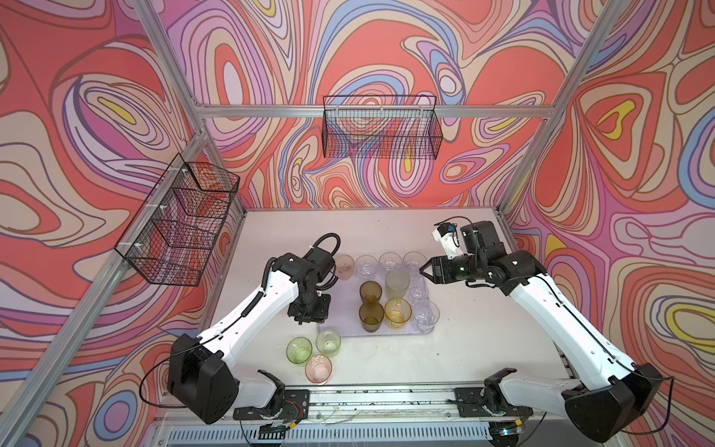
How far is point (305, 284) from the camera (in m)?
0.557
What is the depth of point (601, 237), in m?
0.750
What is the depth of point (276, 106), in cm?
91.8
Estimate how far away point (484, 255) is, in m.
0.556
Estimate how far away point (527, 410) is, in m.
0.739
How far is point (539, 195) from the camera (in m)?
1.033
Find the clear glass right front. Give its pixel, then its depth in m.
(426, 314), 0.922 m
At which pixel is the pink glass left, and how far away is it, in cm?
(318, 369), 81.0 cm
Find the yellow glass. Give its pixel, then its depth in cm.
(398, 311), 90.6 cm
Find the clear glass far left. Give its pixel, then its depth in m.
(389, 261), 0.999 m
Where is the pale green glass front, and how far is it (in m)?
(398, 281), 0.875 m
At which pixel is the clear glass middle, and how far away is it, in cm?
(366, 266), 99.3 cm
